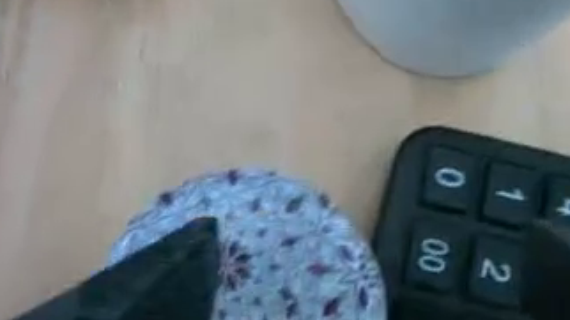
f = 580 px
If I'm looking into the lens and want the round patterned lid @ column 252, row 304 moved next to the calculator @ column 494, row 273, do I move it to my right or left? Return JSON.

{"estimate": "left"}

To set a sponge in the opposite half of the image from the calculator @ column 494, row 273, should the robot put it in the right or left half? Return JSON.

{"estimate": "left"}

